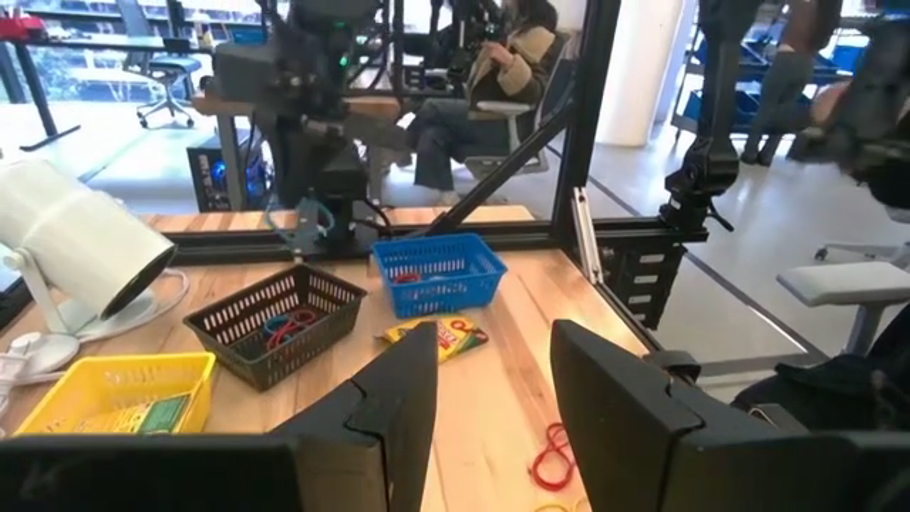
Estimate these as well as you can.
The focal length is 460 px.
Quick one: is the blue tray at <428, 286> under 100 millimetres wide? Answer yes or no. no
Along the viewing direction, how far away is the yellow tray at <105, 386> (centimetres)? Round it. around 40 centimetres
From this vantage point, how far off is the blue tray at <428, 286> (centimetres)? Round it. around 55 centimetres
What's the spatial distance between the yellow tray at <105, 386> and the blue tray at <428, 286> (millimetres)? around 323 millimetres
